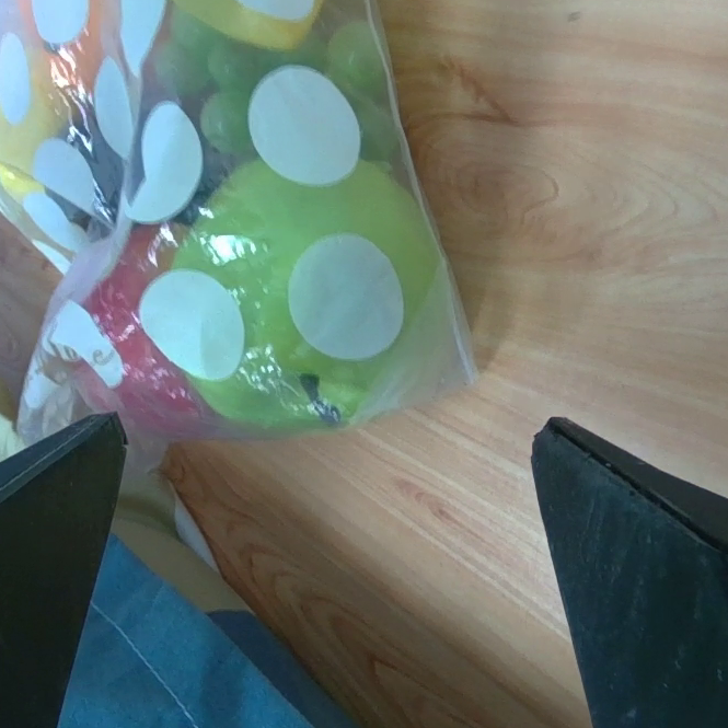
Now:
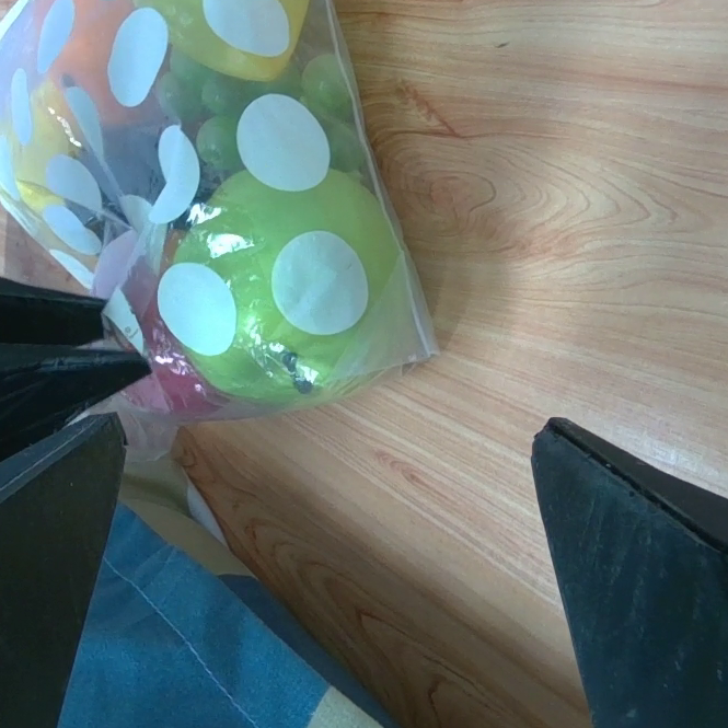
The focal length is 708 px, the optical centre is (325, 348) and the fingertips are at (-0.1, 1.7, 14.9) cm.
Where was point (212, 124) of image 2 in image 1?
[219, 100]
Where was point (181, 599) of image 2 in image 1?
[172, 649]
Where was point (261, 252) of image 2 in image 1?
[275, 259]
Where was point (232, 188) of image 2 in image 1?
[242, 181]
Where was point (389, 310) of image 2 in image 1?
[427, 328]
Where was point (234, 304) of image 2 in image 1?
[242, 321]
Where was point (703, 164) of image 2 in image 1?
out of view
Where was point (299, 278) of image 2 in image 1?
[321, 291]
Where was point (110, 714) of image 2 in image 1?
out of view
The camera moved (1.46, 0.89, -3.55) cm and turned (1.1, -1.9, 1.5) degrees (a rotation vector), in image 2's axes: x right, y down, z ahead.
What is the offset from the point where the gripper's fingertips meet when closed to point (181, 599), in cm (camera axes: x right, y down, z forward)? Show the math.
Same point in image 1: (172, 649)
Lens distortion: small
Without the rotation = (172, 649) rotated by (-1.1, 1.9, -1.5) degrees = (203, 667)
Parallax in y = 667 - 599 = 68 px
Pixels from centre = 667 - 348 = 319 px
Depth = (focal length * move down - pixels from centre * move ahead) / parallax = (708 * 0.89 - 319 * (-3.55)) / 68 = (630.12 - (-1132.45)) / 68 = 1762.57 / 68 = 25.9 cm
Right of the camera = (x - centre x) * depth / focal length = (181 - 325) * 25.9 / 708 = -5.3 cm
Down from the camera = (y - centre y) * depth / focal length = (599 - 348) * 25.9 / 708 = 9.2 cm
Offset = (right, down, depth) - fingertips = (-5.3, 9.2, 25.9) - (-0.1, 1.7, 14.9) = (-5.2, 7.5, 11.0) cm
Between the fingers? no
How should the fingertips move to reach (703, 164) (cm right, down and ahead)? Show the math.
Same point in image 1: out of view, so can't triangulate
Depth by eye ≈ 18.3 cm
Right of the camera = (x - centre x) * depth / focal length = (703 - 325) * 18.3 / 708 = 9.8 cm
Down from the camera = (y - centre y) * depth / focal length = (164 - 348) * 18.3 / 708 = -4.8 cm
Offset = (right, down, depth) - fingertips = (9.8, -4.8, 18.3) - (-0.1, 1.7, 14.9) = (9.9, -6.5, 3.4) cm
Between the fingers? no
